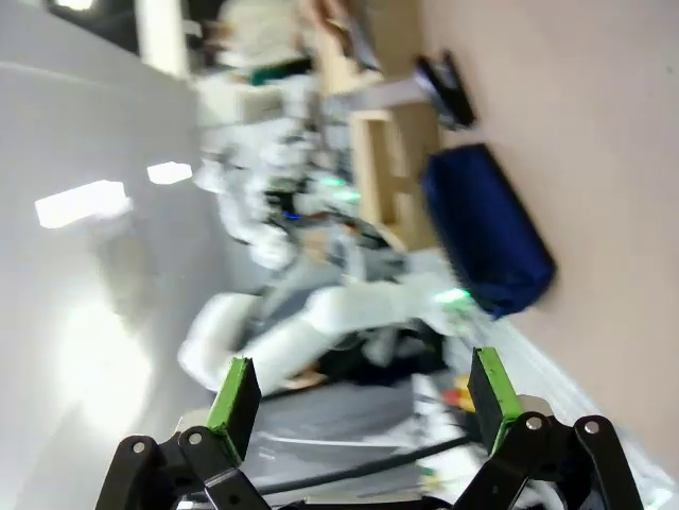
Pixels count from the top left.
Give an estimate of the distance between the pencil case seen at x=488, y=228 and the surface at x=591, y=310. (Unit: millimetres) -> Estimated: 143 mm.
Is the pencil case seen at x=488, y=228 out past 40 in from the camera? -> no
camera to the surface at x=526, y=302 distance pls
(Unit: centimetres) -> The depth is 35.8 cm.
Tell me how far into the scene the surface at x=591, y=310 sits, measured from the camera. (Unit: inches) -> 11.9 in from the camera.
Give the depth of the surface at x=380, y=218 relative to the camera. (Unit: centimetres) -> I'd estimate 78.9 cm.
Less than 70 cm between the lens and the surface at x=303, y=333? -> no
